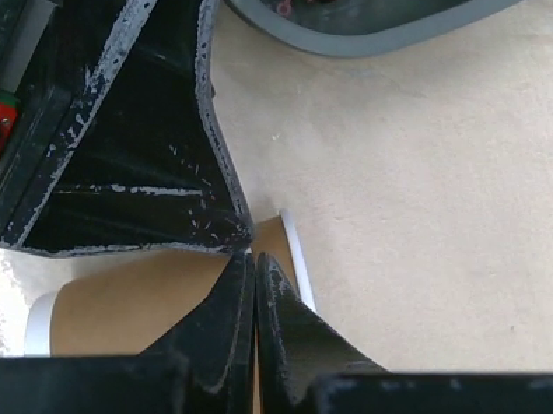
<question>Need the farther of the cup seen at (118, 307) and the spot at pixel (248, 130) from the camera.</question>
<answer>spot at pixel (248, 130)</answer>
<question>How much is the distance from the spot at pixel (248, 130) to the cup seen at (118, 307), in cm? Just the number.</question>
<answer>11.0</answer>
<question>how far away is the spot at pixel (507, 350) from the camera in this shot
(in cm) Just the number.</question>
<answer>30.2</answer>
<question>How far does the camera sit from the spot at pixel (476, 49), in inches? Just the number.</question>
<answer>11.5</answer>
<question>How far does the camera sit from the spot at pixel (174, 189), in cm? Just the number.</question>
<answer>15.6</answer>
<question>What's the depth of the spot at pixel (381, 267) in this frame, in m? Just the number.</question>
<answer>0.288</answer>
